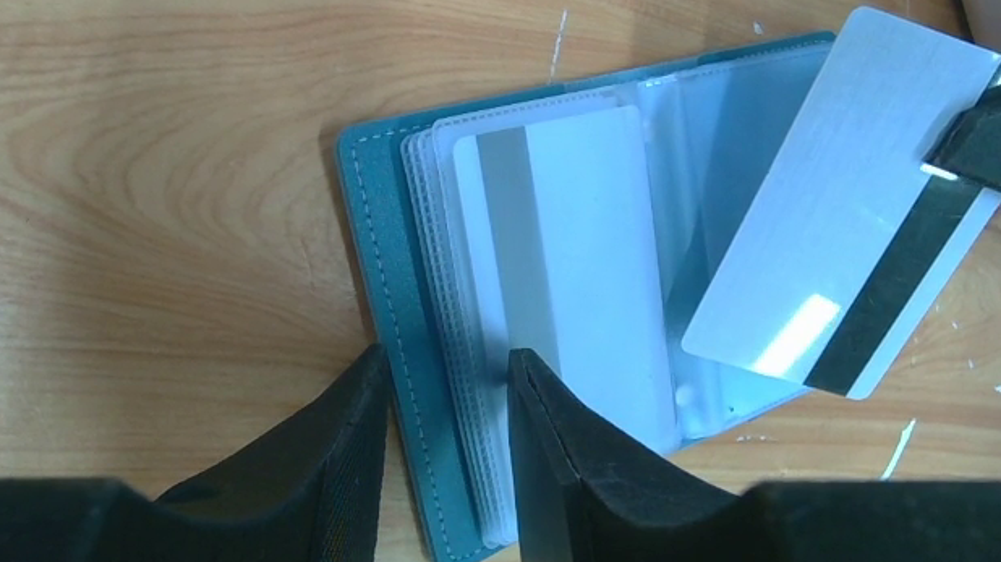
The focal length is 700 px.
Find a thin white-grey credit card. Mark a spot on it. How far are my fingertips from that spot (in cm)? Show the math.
Where the fingertips would meet: pixel (453, 363), depth ≈ 14.9 cm
Thin white-grey credit card: pixel (860, 227), depth ≈ 16.0 cm
Forward = object depth - fingertip depth = 16.0 - 14.9 = 1.1 cm
Right of the fingertips ≈ 9.4 cm
Down from the fingertips ≈ -3.0 cm
Total distance = √(forward² + right² + down²) = √(1.1² + 9.4² + (-3.0)²) = 9.9 cm
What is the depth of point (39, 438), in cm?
12.4
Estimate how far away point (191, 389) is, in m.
0.136
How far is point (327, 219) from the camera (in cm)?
14.5
